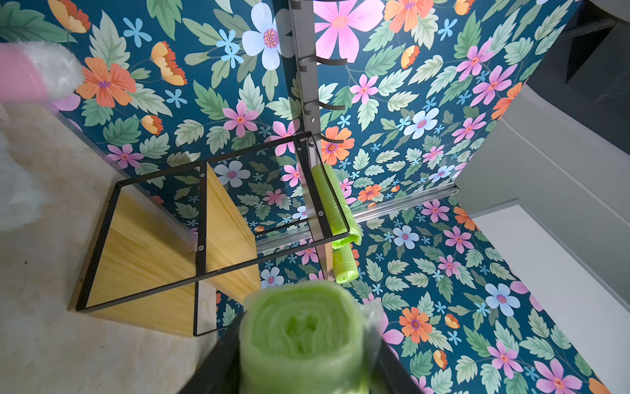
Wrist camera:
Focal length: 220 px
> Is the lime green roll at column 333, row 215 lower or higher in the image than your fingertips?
Higher.
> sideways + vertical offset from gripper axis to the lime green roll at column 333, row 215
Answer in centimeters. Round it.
4 cm to the right and 8 cm down.
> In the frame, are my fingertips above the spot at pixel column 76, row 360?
Yes.
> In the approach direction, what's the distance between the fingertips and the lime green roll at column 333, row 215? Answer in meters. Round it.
Around 0.22 m.
